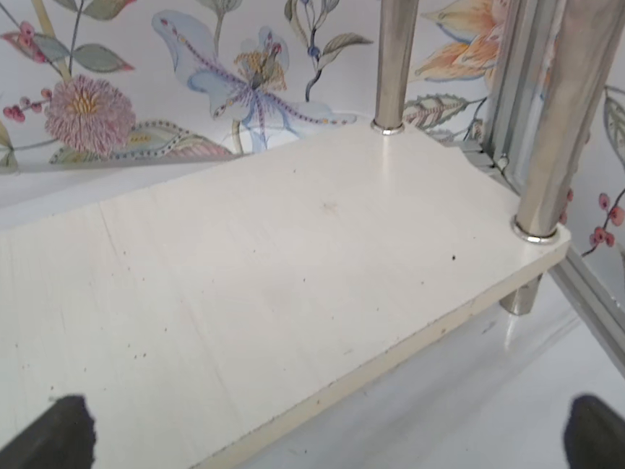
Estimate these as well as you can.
1. What's the distance to the spot at pixel (x=334, y=126) from the camera position?
Approx. 56.5 centimeters
2. Depth-wise, how much farther is the spot at pixel (x=553, y=23) than the spot at pixel (x=251, y=446)?
Approx. 23.3 centimeters
3. Please report the distance between the lens and the spot at pixel (x=126, y=358).
Approx. 25.7 centimeters
4. camera to the spot at pixel (x=103, y=288) distance pls
Approx. 28.9 centimeters
5. In this picture, how far from the camera is the spot at pixel (x=144, y=200)?
Approx. 34.7 centimeters
6. Depth estimate for the spot at pixel (x=75, y=26), please.
Approx. 46.4 centimeters
7. Give me the direct distance from the spot at pixel (x=251, y=446) to the spot at pixel (x=103, y=288).
Approx. 12.3 centimeters
